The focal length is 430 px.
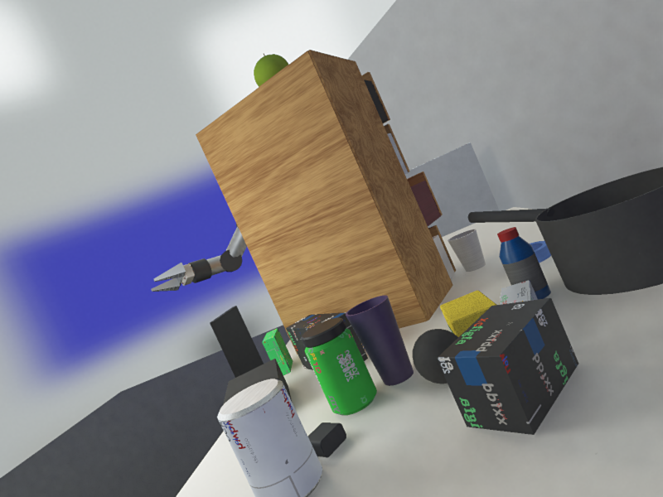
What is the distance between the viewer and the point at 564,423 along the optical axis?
1.211 ft

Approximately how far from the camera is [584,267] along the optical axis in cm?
58.8

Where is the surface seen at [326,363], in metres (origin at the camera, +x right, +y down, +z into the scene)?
(-0.007, 0.148, 0.553)

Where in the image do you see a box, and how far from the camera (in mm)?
(510, 366), 373 mm

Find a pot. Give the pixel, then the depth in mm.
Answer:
(602, 236), 554 mm

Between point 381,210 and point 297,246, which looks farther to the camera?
point 297,246

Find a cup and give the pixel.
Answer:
[381, 339]

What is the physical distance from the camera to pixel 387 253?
2.628 ft

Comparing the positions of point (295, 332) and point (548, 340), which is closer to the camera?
point (548, 340)

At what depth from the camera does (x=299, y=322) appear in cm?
83.2

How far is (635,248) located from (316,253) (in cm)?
53.4

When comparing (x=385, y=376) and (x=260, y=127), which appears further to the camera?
(x=260, y=127)

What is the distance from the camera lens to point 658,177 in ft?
2.11

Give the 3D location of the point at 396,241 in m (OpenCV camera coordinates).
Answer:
(0.121, -0.013, 0.799)

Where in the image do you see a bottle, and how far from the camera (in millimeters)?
(521, 262), 657 millimeters

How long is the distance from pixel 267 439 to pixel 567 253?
47.2 cm

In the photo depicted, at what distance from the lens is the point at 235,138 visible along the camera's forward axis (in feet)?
2.94

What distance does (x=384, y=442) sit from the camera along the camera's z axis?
464 mm

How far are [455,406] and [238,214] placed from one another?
0.64 metres

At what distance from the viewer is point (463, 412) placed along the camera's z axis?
0.42 m

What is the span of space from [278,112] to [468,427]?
64.6cm
